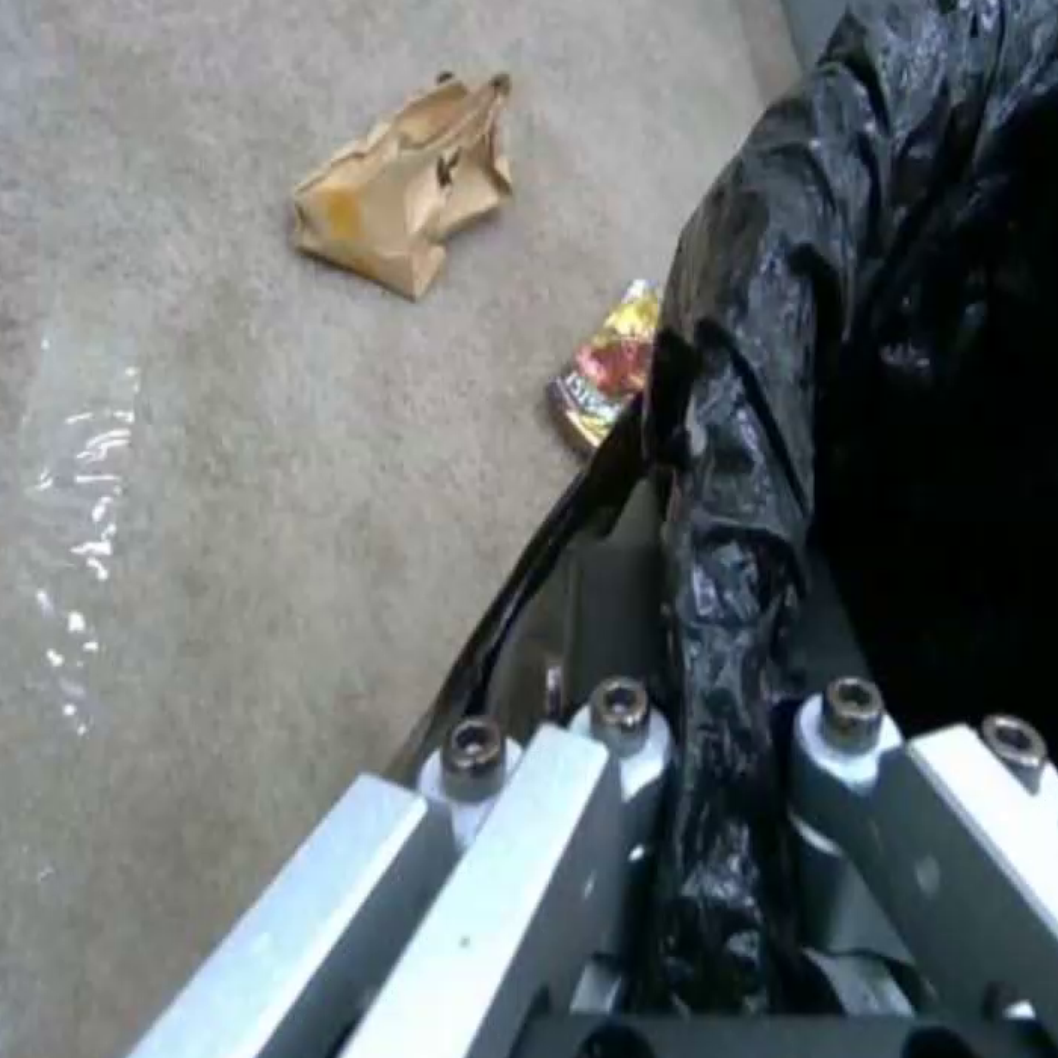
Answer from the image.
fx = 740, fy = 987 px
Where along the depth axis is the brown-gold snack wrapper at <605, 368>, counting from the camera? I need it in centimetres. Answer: 57.9 cm
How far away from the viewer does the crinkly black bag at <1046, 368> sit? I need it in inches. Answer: 7.2 in
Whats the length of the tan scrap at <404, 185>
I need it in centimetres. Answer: 17.5 cm
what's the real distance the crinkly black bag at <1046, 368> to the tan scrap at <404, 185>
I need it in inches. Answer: 17.0 in
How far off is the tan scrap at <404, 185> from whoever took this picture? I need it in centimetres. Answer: 50.1 cm
